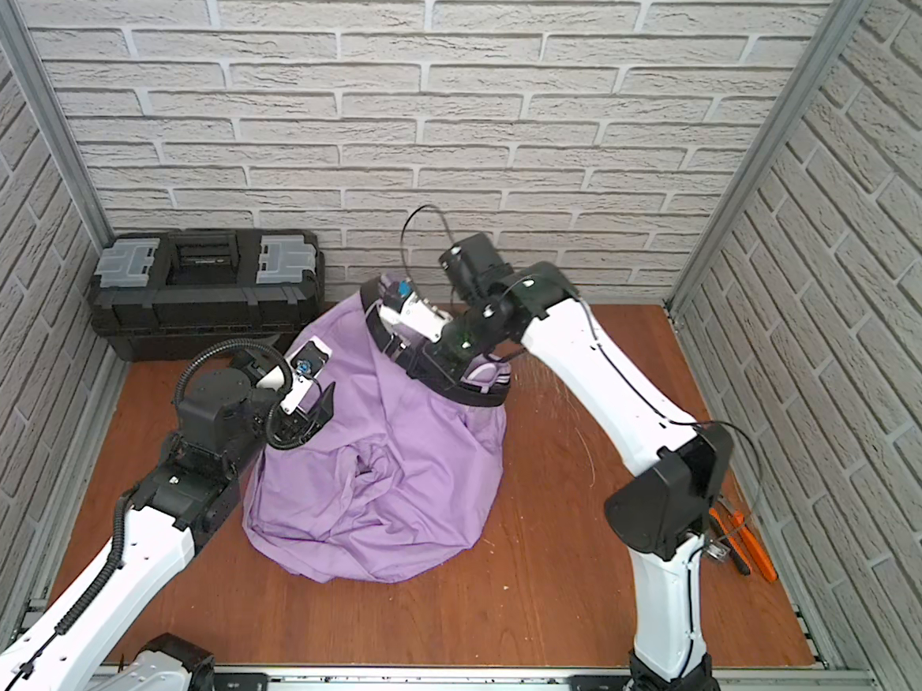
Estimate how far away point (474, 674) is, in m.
0.80
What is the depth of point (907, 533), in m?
0.73
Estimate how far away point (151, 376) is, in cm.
110.1
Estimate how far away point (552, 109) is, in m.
0.95
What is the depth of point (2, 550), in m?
0.85
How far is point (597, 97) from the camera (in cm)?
93.1
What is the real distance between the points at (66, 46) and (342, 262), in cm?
58.4
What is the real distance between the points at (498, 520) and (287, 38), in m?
0.81
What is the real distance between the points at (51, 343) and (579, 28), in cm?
97.8
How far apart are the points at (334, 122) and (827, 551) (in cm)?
102.1
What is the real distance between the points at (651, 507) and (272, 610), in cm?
56.1
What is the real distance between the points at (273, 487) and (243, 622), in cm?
19.7
